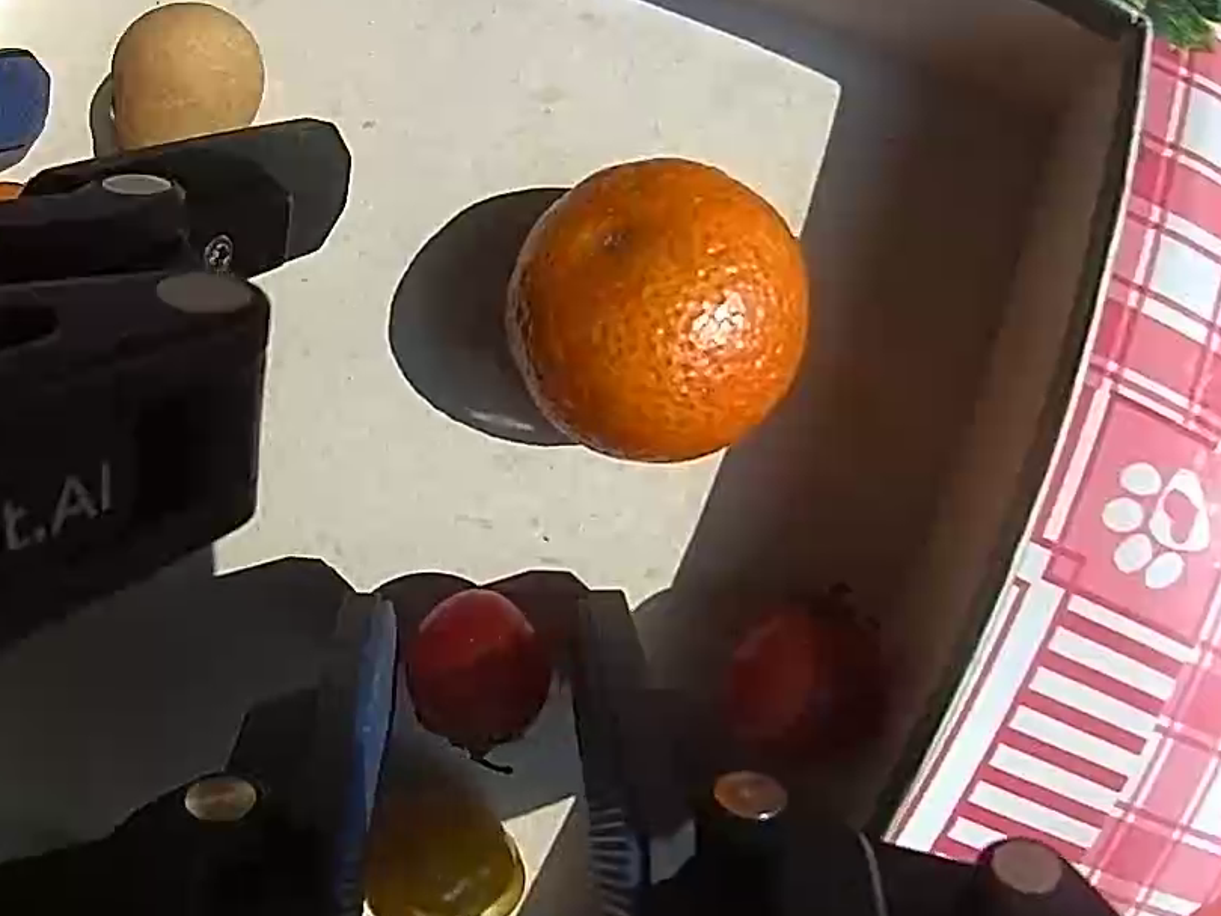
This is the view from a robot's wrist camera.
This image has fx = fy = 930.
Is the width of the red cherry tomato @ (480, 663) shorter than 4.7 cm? Yes
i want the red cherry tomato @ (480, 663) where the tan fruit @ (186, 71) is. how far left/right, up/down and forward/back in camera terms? Left 4.5 cm, up 8.4 cm, forward 1.6 cm
